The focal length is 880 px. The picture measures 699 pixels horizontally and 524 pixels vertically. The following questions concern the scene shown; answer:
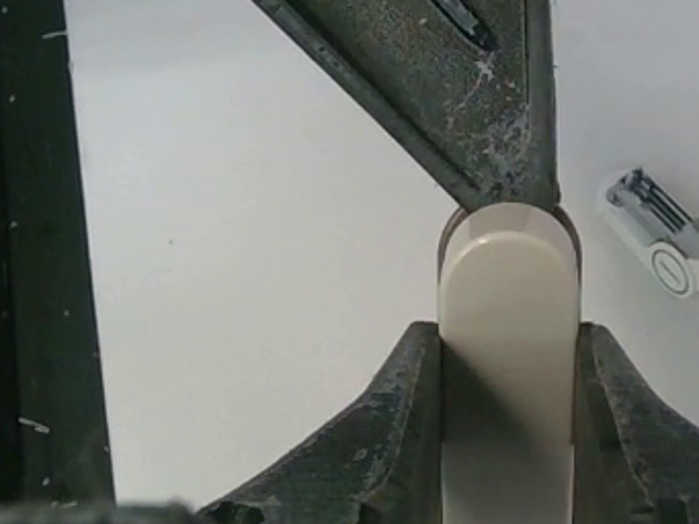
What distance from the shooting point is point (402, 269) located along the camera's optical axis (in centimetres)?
36.4

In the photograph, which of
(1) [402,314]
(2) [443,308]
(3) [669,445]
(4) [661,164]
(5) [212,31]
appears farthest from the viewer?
(5) [212,31]

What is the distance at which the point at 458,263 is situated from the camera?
0.131m

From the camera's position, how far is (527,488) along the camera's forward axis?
140 mm

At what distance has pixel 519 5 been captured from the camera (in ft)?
0.494

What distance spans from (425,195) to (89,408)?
0.154 meters

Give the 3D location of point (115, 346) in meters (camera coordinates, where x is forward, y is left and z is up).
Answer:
(0.357, 0.085, -0.032)

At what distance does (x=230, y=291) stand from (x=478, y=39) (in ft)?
0.749

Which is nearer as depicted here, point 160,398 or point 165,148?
point 160,398

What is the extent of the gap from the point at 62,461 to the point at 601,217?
0.229 m

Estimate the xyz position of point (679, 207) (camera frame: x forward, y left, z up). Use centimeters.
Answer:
(34.9, -13.7, 2.3)

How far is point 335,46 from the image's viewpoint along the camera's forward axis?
0.157m

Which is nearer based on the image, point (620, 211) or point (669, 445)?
point (669, 445)

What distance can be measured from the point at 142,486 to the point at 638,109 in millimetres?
263

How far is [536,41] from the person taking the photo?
0.488 ft

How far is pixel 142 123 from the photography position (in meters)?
0.407

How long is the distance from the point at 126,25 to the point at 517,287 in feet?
1.148

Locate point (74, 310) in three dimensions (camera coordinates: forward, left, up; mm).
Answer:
(370, 104, -18)

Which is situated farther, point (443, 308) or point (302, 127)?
point (302, 127)

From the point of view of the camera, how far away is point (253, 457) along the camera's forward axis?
0.332 meters

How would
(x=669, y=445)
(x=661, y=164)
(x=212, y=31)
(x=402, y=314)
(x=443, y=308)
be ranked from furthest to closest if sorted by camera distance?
(x=212, y=31) > (x=661, y=164) > (x=402, y=314) > (x=443, y=308) > (x=669, y=445)

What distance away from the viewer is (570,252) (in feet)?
0.427

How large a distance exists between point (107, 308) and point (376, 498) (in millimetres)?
300
